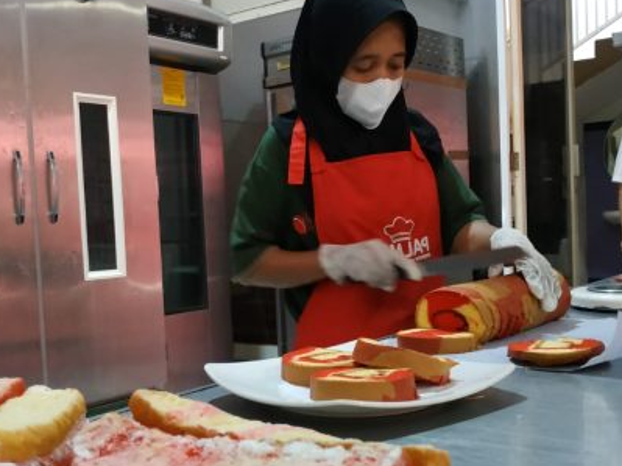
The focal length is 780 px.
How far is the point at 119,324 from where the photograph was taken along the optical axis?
10.8 ft

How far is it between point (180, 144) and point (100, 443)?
3.24 meters

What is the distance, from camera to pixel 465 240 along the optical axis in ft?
7.68

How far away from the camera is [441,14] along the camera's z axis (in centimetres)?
504

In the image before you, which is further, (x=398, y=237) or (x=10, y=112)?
(x=10, y=112)

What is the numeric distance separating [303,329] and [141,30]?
185cm

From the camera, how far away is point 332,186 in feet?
7.20

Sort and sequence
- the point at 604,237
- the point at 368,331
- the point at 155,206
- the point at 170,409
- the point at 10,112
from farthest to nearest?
the point at 604,237, the point at 155,206, the point at 10,112, the point at 368,331, the point at 170,409

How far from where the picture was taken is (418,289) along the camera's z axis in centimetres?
214

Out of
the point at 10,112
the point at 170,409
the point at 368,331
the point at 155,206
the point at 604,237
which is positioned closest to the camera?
the point at 170,409

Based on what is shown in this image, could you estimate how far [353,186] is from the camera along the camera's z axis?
2.22 meters

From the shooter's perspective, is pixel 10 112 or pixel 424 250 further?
pixel 10 112

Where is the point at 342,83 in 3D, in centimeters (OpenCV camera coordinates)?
(9, -41, 216)

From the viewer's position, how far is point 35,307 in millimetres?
2989

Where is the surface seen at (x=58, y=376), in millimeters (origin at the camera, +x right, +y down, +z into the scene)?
(-992, 564, 3068)

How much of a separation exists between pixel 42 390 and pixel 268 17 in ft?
12.8

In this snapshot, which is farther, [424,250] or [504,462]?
[424,250]

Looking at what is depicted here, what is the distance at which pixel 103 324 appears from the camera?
3.23 m

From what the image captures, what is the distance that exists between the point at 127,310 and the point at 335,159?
59.0 inches

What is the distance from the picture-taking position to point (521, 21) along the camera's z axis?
16.0 feet

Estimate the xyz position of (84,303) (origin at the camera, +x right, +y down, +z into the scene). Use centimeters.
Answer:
(-91, 28, 316)

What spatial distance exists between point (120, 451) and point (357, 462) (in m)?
0.22

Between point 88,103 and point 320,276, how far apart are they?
163 centimetres
